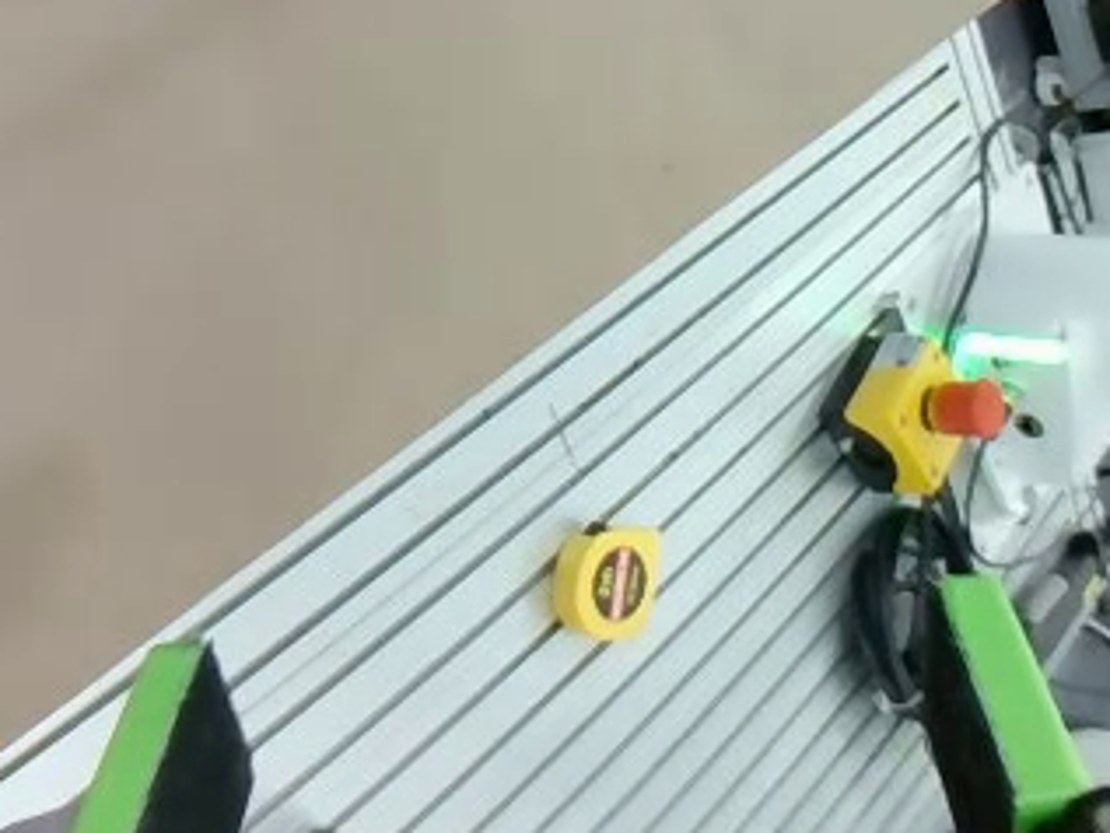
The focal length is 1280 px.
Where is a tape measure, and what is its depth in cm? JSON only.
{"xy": [607, 568], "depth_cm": 64.7}
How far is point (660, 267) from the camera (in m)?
0.709
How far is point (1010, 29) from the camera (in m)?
2.554
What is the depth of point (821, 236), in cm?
81.2
